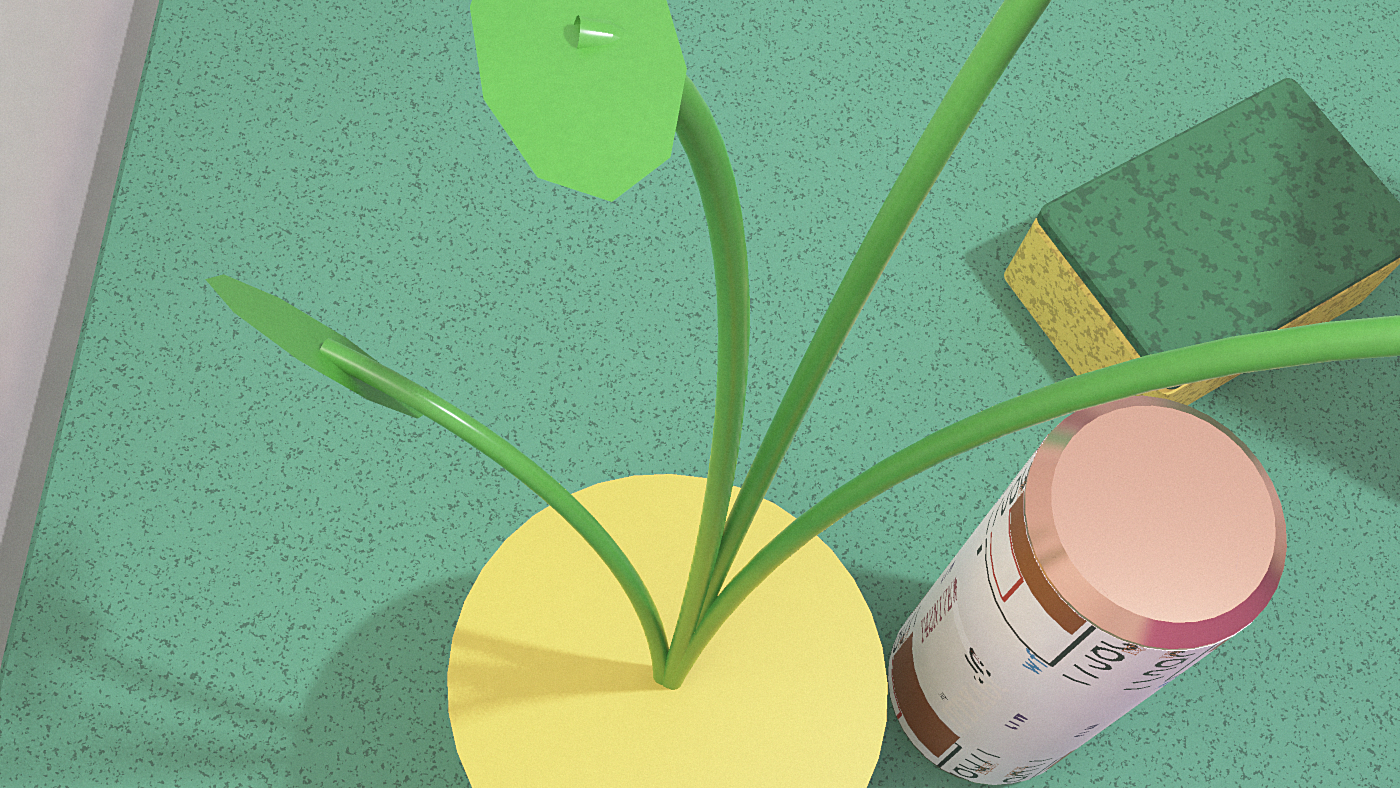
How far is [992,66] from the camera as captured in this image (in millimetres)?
177

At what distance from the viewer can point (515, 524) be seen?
46.0 centimetres

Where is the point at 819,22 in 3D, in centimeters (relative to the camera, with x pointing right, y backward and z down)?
(3.7, -54.0, -11.6)

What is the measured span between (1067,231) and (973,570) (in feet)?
0.444

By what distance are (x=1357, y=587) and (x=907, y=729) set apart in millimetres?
140

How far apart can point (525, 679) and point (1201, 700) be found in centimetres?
20.1

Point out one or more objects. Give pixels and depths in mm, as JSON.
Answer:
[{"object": "sponge", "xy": [1210, 239], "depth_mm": 475}]

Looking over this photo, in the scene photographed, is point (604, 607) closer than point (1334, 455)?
Yes

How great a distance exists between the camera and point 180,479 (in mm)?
455

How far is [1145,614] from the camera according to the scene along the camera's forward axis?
1.069 feet

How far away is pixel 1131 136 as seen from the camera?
0.536m

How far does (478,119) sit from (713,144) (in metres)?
0.351

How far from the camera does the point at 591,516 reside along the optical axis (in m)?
0.303

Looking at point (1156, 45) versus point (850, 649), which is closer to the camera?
point (850, 649)

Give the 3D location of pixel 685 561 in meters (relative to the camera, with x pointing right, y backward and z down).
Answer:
(-0.003, -0.373, 0.036)

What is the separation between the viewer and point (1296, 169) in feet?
1.602

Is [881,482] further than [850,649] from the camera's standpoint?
No

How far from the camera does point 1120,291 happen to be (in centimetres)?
46.5
